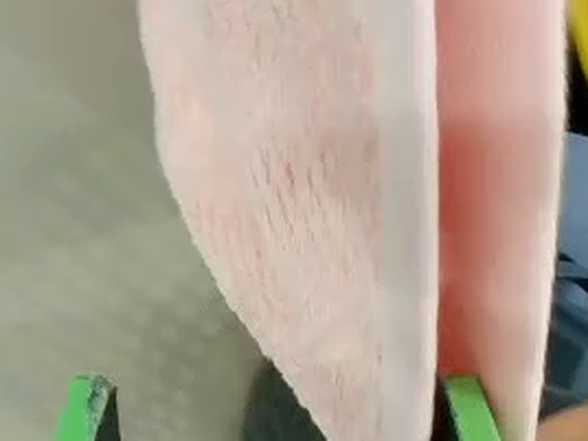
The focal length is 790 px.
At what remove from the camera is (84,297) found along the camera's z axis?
1.755ft

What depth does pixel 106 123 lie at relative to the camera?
51.1cm

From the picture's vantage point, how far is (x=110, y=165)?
519 millimetres

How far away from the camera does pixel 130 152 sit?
0.52m

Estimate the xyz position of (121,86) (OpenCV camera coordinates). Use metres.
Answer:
(-0.113, -0.088, 0.508)

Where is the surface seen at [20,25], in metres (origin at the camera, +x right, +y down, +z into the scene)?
(-0.175, -0.126, 0.479)

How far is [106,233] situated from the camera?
0.53 m

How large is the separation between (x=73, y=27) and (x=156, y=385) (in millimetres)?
261

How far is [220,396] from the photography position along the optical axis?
0.58 metres

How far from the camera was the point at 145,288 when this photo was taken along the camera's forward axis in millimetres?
546

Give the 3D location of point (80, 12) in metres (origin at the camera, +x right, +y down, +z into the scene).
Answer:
(-0.137, -0.135, 0.488)

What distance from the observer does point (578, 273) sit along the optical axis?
65.38 inches

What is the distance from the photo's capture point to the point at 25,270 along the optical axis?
518 mm
